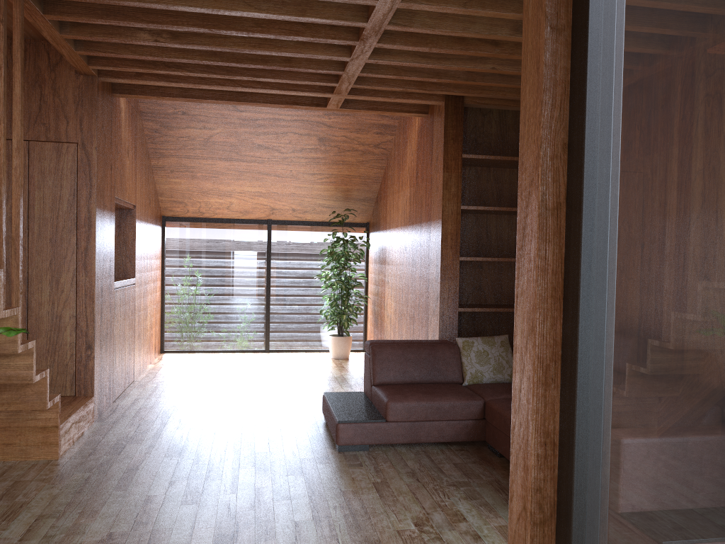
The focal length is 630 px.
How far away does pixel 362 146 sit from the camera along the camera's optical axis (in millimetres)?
6323

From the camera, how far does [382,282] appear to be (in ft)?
21.9

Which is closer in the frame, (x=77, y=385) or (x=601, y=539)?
(x=601, y=539)

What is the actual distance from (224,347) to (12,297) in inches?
175

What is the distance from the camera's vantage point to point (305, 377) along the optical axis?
19.4 ft

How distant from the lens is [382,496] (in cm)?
301

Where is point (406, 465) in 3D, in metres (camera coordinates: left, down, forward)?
(-0.18, 1.05, 3.47)

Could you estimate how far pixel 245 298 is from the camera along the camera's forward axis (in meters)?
7.33

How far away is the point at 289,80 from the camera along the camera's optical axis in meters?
4.13

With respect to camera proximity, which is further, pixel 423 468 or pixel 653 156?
pixel 423 468

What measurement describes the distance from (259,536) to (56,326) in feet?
7.80

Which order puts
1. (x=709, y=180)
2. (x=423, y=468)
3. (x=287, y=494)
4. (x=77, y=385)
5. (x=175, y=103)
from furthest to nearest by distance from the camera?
(x=175, y=103)
(x=77, y=385)
(x=423, y=468)
(x=287, y=494)
(x=709, y=180)

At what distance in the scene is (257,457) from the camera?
3537 millimetres

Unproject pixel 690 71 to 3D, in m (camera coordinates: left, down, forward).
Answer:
(-0.45, -0.29, 0.90)

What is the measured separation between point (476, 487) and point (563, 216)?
2290 mm

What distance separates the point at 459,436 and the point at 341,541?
143cm

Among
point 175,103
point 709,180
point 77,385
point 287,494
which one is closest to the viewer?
point 709,180

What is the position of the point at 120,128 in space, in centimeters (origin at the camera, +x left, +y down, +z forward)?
(195, -113, 483)

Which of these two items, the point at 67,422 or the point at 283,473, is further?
the point at 67,422

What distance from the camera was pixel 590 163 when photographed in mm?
1136

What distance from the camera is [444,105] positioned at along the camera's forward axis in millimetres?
4588

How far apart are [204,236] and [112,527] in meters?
4.92

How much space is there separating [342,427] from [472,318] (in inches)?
72.4
